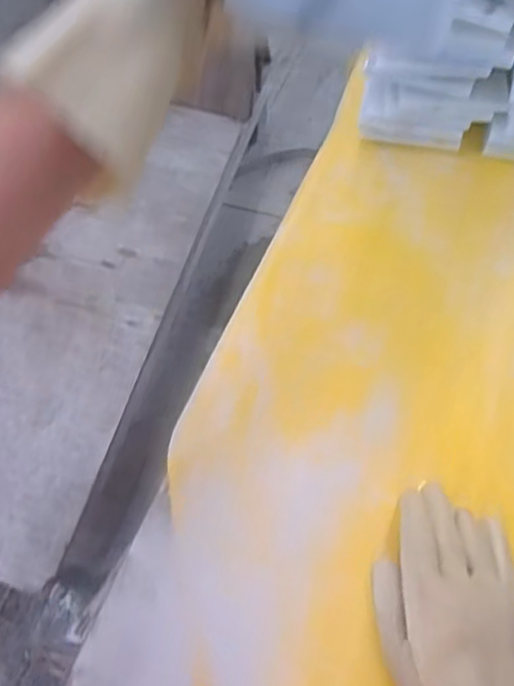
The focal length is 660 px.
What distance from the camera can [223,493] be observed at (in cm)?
55.2

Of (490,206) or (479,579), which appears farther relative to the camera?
(490,206)

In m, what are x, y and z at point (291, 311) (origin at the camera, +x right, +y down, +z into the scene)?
(0.030, -0.030, 0.608)

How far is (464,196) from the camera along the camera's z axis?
65.3cm

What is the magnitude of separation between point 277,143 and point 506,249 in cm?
109.3

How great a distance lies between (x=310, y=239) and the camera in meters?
0.628

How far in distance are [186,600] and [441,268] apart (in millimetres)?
365

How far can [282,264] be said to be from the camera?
0.623m

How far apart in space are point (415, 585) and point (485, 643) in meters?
0.054

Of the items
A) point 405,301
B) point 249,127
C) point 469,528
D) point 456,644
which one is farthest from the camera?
point 249,127

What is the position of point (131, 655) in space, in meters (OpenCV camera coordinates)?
(-0.095, 0.232, 0.508)

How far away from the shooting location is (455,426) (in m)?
0.572

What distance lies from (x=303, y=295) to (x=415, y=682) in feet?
1.019

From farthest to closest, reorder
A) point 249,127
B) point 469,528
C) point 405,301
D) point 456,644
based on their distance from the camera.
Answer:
point 249,127 > point 405,301 > point 469,528 > point 456,644

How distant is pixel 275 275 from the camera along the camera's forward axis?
621 mm

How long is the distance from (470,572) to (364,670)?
0.342 feet

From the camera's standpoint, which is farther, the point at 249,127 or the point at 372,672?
the point at 249,127

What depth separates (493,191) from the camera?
25.90 inches

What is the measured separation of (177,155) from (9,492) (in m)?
0.743

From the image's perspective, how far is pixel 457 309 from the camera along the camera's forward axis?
0.609 metres

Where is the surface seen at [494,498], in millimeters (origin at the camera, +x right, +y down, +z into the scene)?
(187, 121, 549)

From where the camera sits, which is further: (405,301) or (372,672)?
(405,301)

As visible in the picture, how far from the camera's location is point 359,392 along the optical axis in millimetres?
578
